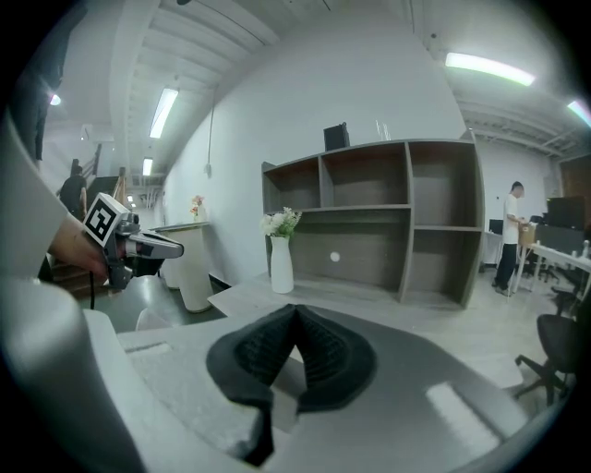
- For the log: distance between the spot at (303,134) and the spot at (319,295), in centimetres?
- about 82.9 cm
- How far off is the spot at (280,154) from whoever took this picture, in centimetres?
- about 78.3 cm
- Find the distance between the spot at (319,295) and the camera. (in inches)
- about 21.2 in
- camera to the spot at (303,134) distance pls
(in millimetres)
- about 679 mm
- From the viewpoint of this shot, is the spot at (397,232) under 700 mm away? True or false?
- true
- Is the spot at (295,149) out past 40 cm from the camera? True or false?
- true
